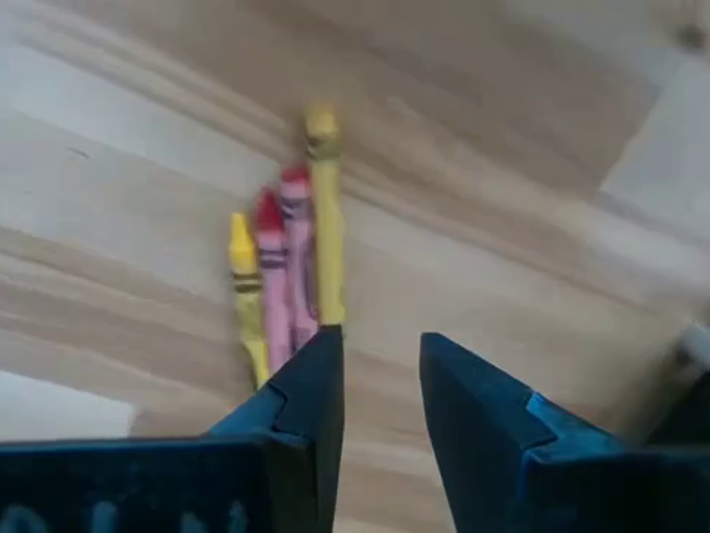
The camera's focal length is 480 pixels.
Taking depth into account, point (370, 176) and point (657, 280) are 4 inches apart.
Comparing how far point (370, 176) and point (435, 338) are from the camera, the nearer is point (435, 338).
The distance from the camera to point (403, 353) is 7 inches.
Point (114, 298) appears at a camera distance of 6 inches.
Along the camera's viewing axis, point (326, 301) is 6 inches out.
In camera coordinates, point (657, 280) has a depth of 7 inches.
From point (403, 353) to point (435, 338) it is 3 inches.
From point (326, 301) to point (114, 298) it is 3 inches.
